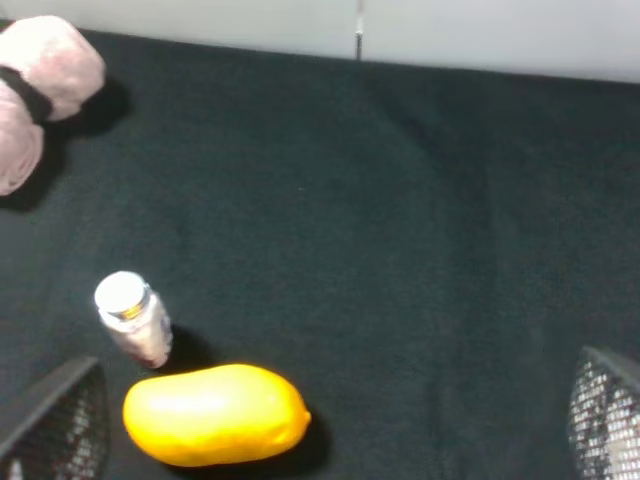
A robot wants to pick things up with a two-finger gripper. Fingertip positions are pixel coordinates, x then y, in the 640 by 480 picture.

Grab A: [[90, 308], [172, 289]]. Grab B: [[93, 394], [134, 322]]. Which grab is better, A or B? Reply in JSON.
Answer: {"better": "A", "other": "finger_hits_object"}

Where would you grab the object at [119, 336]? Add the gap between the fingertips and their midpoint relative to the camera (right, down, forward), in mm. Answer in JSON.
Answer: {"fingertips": [[91, 335], [175, 296]], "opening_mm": 59, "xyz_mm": [-128, 51, 417]}

